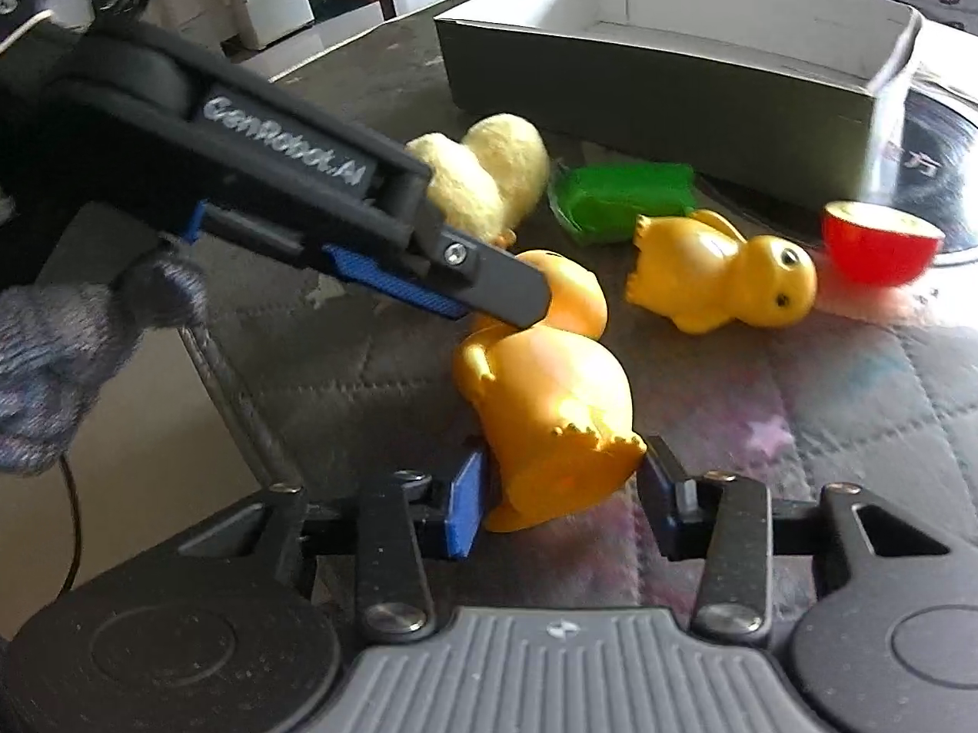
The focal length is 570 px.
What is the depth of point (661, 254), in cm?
20.5
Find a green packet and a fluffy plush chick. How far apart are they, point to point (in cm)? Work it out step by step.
Green packet: at (625, 196), depth ≈ 24.1 cm
Fluffy plush chick: at (485, 173), depth ≈ 24.0 cm
Gap across the image ≈ 6.1 cm
Depth gap = 24.1 − 24.0 = 0.1 cm
Straight-line distance = √(gap across the image² + depth gap²) = √(6.1² + 0.1²) = 6.1 cm
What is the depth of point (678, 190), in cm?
24.1
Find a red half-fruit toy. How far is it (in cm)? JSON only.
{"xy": [879, 250], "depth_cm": 20.2}
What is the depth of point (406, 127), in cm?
38.9
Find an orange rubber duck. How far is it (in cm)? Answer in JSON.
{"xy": [554, 396], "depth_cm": 12.6}
